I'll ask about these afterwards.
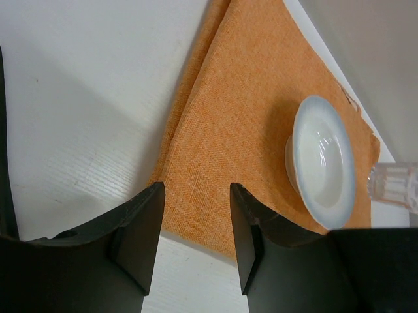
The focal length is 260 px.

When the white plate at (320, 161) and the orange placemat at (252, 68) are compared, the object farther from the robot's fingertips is the white plate.
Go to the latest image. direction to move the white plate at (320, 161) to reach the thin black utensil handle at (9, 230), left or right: left
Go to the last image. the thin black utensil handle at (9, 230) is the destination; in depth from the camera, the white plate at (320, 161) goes closer
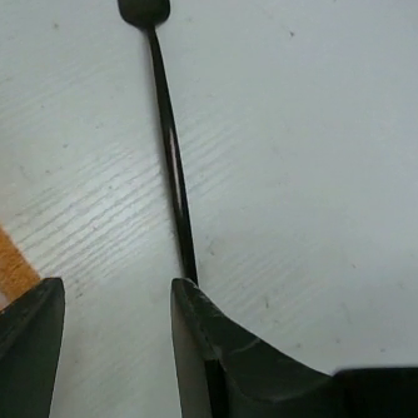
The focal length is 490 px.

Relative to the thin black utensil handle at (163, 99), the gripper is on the left.
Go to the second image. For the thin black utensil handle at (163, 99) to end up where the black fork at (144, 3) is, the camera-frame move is 0.9 cm left, 5.3 cm up and 1.4 cm forward.
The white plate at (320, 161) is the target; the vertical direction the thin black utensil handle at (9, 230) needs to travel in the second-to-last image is up.
